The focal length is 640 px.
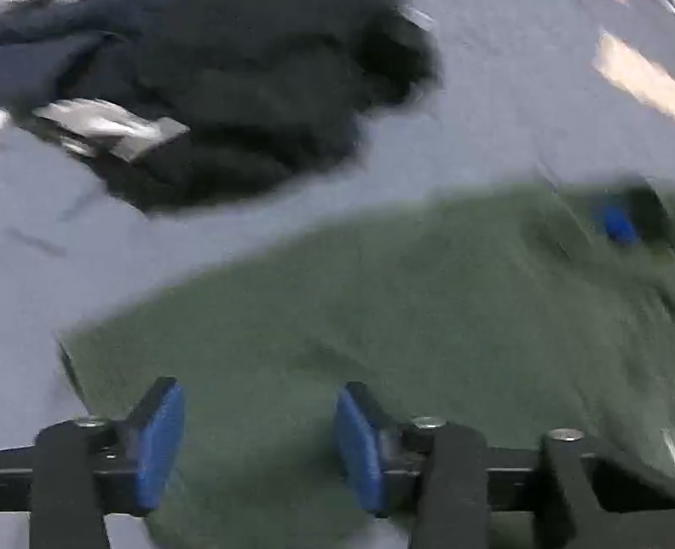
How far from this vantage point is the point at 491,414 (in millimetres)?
347

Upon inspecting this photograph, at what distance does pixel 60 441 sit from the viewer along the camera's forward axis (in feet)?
0.30

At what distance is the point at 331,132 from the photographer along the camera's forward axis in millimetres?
444

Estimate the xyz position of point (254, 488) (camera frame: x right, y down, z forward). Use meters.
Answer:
(-0.036, 0.098, 0.279)

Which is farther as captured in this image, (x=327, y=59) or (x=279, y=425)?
(x=327, y=59)

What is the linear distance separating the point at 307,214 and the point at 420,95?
234 millimetres

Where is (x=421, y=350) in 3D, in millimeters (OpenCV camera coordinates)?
(48, 44, 363)

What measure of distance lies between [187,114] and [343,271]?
0.439 feet

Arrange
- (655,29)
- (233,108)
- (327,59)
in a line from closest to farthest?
(233,108) → (327,59) → (655,29)

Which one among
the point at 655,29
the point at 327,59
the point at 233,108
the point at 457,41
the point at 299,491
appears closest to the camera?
the point at 299,491

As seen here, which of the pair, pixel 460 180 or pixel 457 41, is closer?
pixel 460 180

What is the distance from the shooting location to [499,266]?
1.406 ft

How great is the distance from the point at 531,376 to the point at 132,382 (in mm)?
229

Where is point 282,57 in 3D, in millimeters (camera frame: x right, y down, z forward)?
(-37, -153, 431)

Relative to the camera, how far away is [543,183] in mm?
531

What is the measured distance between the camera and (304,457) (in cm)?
29.4

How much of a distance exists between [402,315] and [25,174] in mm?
263

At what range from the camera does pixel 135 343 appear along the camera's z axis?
1.015ft

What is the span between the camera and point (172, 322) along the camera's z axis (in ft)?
1.06

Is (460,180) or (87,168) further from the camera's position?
(460,180)

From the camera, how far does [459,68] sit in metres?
0.67

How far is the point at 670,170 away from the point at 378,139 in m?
0.37

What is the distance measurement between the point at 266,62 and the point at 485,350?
24.1cm
